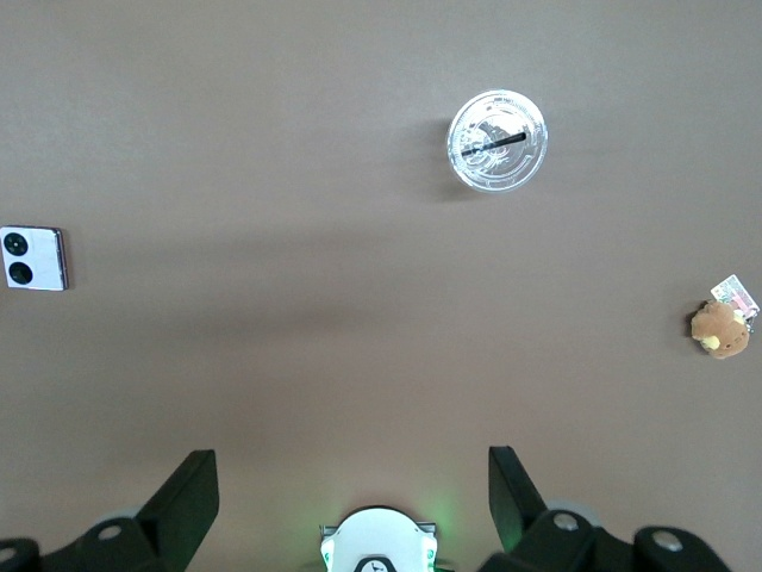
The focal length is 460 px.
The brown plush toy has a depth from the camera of sixty centimetres.
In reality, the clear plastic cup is ten centimetres wide.
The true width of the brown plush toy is eight centimetres.
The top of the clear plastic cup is fifteen centimetres above the table.
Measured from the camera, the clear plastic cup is forty-five centimetres away.
